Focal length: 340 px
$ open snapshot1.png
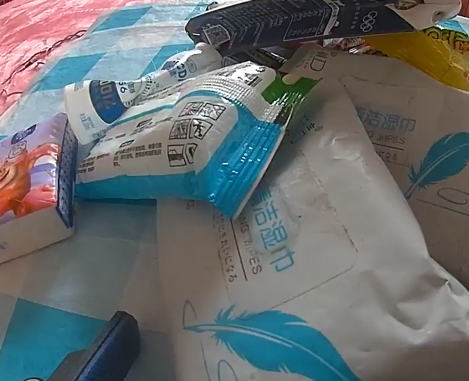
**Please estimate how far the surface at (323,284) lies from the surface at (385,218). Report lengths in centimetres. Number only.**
2.3

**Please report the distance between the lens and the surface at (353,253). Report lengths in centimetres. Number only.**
7.6

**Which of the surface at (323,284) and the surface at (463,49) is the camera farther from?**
surface at (463,49)

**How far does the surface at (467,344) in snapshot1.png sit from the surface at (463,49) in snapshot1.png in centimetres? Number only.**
14.4

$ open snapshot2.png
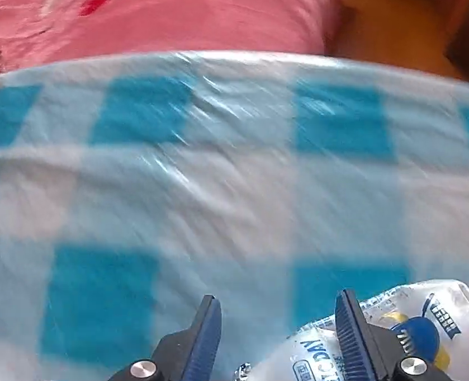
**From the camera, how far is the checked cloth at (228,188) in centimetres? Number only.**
16.1

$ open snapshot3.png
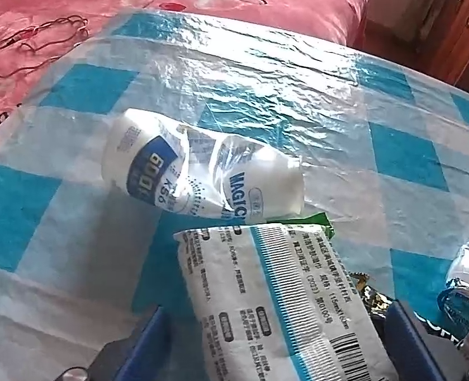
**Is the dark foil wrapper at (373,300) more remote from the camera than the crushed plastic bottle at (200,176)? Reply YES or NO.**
NO

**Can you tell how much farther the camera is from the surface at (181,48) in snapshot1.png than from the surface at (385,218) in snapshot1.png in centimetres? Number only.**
17.9

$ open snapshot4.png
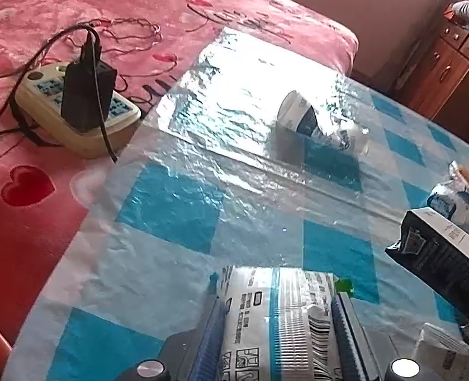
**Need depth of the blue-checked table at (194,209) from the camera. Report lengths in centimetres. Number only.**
20.5

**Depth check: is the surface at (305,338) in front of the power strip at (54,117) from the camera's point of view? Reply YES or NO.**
YES

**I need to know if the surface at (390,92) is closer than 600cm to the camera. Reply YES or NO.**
YES

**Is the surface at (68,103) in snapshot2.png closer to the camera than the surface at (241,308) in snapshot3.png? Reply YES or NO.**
NO

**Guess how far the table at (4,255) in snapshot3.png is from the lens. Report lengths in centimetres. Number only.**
12.8

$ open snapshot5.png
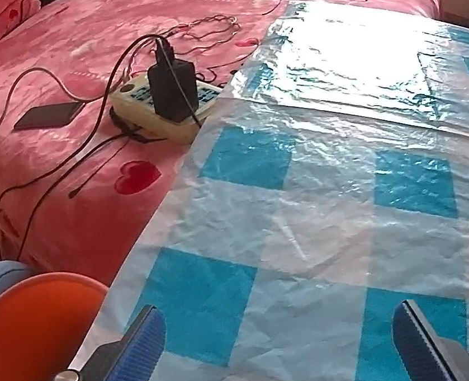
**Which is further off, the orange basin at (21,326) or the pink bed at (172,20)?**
pink bed

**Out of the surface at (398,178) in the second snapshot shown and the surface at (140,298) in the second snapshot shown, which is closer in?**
surface at (140,298) in the second snapshot shown

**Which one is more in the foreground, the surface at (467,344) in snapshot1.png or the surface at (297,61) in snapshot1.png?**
surface at (467,344) in snapshot1.png

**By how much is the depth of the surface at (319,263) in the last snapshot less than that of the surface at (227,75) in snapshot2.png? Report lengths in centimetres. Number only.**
2.9

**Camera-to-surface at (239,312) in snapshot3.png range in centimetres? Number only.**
10.2

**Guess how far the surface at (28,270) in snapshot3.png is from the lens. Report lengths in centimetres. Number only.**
12.5

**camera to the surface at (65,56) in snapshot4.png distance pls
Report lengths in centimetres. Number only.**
49.3

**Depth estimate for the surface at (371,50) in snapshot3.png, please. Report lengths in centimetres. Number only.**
182.2

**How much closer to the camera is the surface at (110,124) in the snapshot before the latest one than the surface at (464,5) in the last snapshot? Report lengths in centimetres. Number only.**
145.3

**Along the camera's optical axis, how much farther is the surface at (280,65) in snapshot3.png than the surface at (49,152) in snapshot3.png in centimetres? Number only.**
9.4

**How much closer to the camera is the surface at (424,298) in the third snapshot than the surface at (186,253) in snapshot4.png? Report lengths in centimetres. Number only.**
4.1

